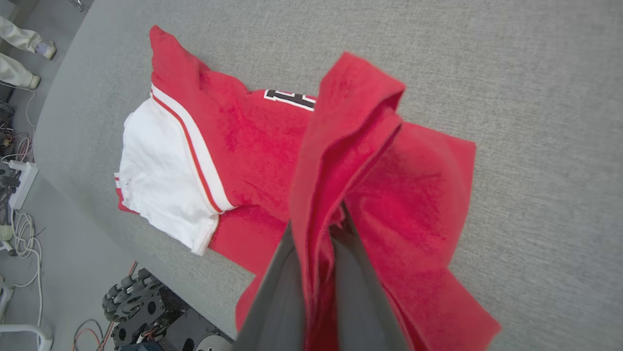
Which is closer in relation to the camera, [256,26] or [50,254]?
[256,26]

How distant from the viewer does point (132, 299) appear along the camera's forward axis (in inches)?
20.37

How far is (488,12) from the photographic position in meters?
0.161

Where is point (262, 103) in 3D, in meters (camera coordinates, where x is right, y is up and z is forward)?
(-0.039, 0.057, 0.198)

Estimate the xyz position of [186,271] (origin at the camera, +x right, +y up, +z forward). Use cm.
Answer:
(-12.2, -9.3, 23.9)

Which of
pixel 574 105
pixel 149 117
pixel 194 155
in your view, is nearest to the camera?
pixel 574 105

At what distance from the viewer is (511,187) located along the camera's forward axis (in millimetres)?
140

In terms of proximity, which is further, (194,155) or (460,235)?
(194,155)

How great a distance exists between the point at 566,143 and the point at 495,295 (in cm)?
9.3

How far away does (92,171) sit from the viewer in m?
0.331

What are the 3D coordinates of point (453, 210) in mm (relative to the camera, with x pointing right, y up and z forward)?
(80, -20, 140)

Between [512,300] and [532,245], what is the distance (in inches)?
1.26

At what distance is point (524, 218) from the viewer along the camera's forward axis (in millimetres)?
135

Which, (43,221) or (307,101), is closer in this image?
(307,101)

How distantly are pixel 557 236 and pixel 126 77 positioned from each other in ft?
1.485

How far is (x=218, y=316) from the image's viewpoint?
217mm

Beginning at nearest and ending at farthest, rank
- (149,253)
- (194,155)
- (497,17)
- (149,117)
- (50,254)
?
(497,17)
(194,155)
(149,117)
(149,253)
(50,254)

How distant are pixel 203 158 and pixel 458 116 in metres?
0.190

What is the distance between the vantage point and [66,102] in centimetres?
39.4

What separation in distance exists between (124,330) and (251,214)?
1.822ft

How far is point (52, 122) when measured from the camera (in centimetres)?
41.2

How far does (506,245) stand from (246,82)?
0.230 metres

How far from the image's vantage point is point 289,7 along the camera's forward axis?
0.228m
